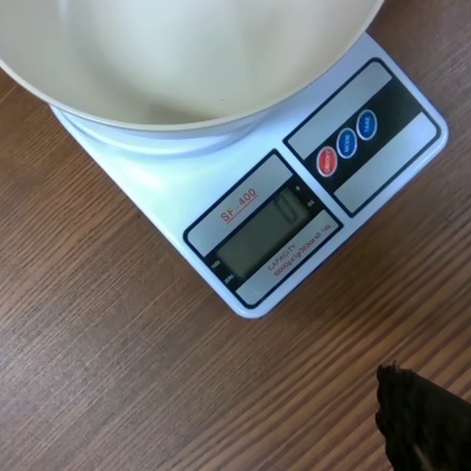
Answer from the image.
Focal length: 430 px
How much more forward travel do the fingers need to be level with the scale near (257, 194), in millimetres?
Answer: 141 mm
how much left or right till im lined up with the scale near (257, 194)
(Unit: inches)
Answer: right by 1.4 in
